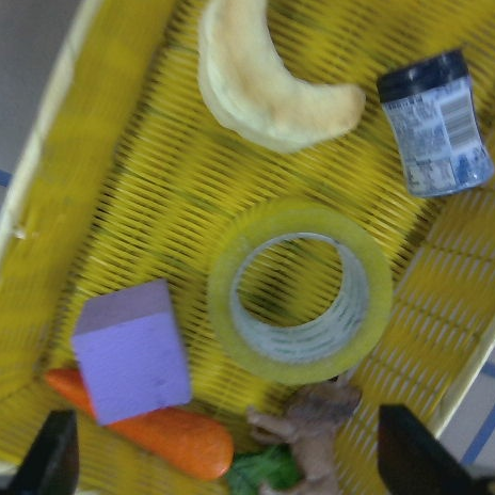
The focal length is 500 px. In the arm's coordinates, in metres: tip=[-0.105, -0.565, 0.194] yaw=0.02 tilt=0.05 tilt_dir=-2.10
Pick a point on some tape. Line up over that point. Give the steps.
Tape: pixel (315, 351)
Where the gripper would land: (214, 299)
Offset right in the image ≈ 0.062 m
Offset up in the image ≈ -0.037 m
Image right, in the arm's axes = (cos(yaw), sin(yaw)) = (cos(0.02), sin(0.02)) = (1.000, 0.020)
Image up, in the arm's axes = (-sin(yaw), cos(yaw)) = (-0.020, 1.000)
Move = offset right * image right + offset up * image up = 0.062 * (1.000, 0.020) + (-0.037) * (-0.020, 1.000) = (0.063, -0.036) m
Target = tip + move = (-0.105, -0.565) + (0.063, -0.036) = (-0.042, -0.601) m
Distance to move = sqrt(0.063^2 + (-0.036)^2) = 0.073 m
Lined up before the move (within 0.02 m)? 0.073 >= 0.02, so no
